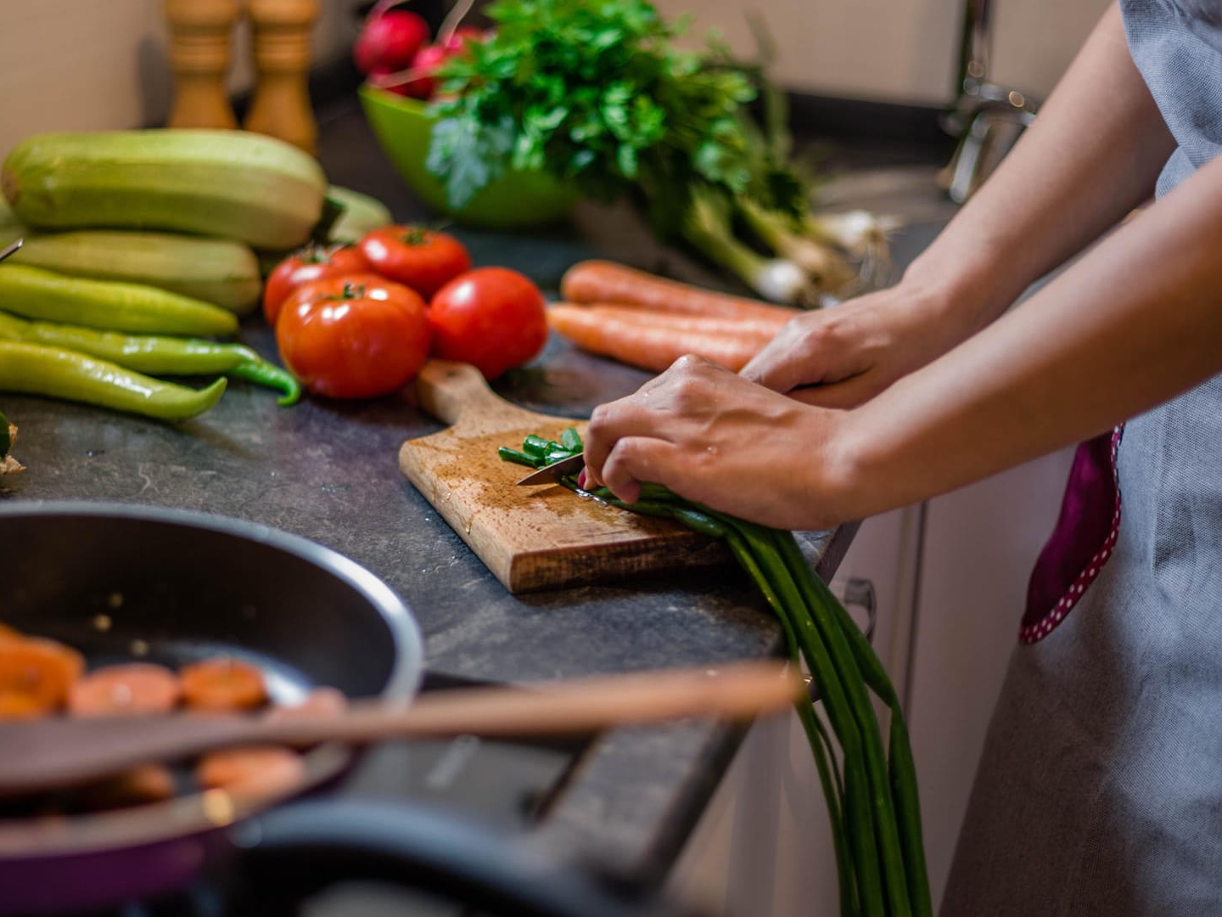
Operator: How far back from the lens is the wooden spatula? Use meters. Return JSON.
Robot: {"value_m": 0.612}
